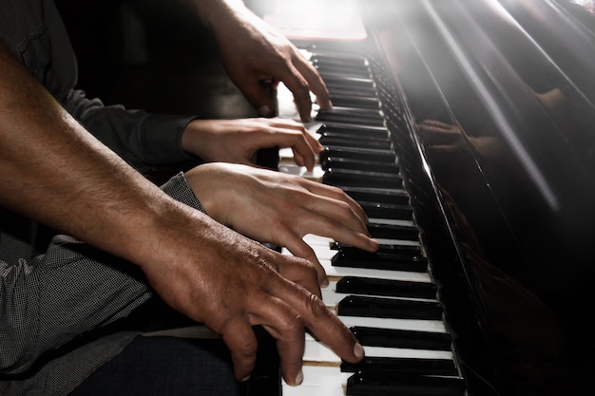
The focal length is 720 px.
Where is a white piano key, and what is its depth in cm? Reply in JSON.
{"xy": [385, 352], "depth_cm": 63.0}
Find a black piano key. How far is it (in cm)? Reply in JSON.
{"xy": [401, 366], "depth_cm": 61.6}
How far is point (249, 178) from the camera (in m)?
0.723
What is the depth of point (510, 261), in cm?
60.8
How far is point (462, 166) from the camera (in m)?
0.702
